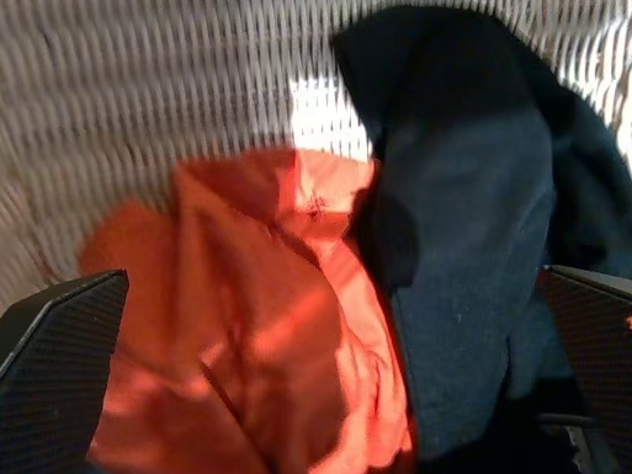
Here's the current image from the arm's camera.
The scene depth at the surface at [457, 10] is 7.9 inches.
Out of the surface at [572, 281] and the surface at [40, 142], the one further from the camera is the surface at [40, 142].
The z-distance from the camera to the surface at [290, 136] is 8.0 inches.
The Euclidean distance from the surface at [38, 9] to the surface at [572, 281] measures 7.4 inches.
The surface at [40, 142] and the surface at [290, 136] sit about 3.9 inches from each other.
The distance between the camera and the surface at [583, 288] comes out to 3.5 inches.
The distance between the camera and the surface at [38, 9] comes out to 6.5 inches.
